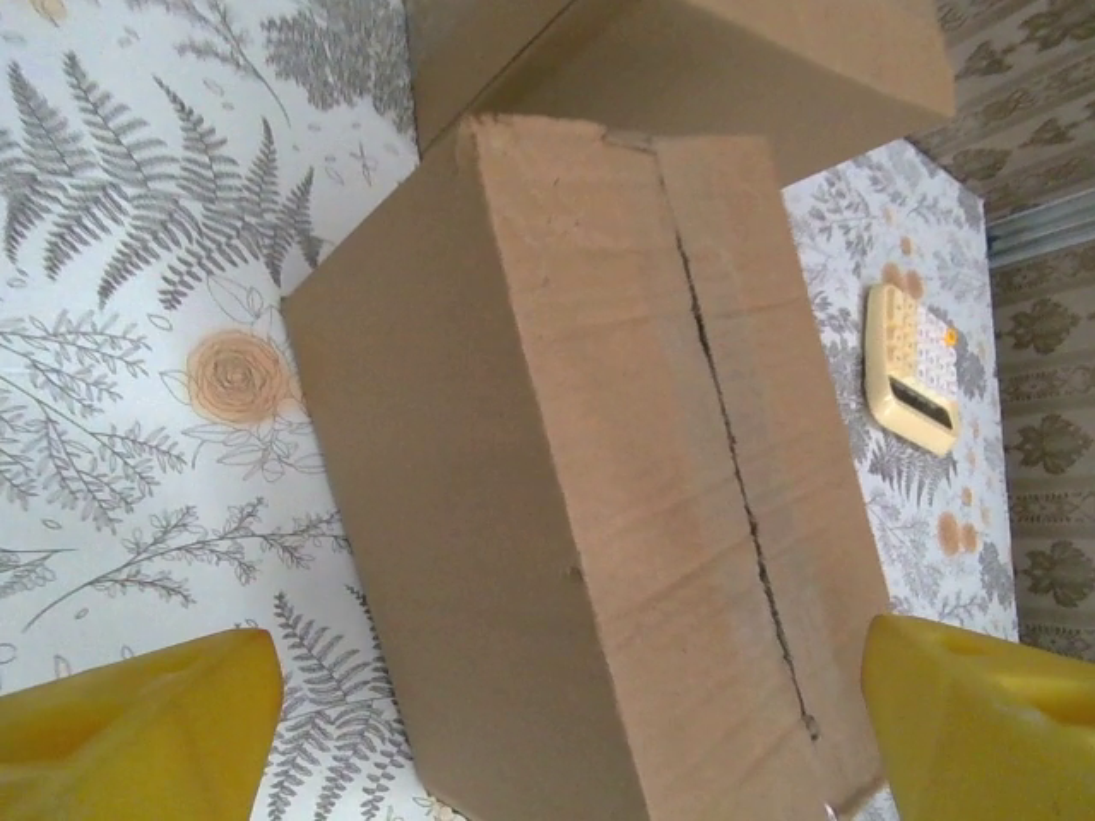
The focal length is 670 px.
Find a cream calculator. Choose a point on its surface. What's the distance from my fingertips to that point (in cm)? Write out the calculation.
Where the fingertips would meet: at (566, 655), depth ≈ 9.4 cm
Cream calculator: at (911, 366), depth ≈ 57.0 cm
Forward = object depth − fingertip depth = 57.0 − 9.4 = 47.6 cm
Right of the fingertips ≈ 30.6 cm
Down from the fingertips ≈ -7.3 cm
Distance = √(forward² + right² + down²) = √(47.6² + 30.6² + (-7.3)²) = 57.1 cm
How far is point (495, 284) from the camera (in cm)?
16.8
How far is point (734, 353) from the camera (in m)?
0.213
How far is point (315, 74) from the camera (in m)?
0.320
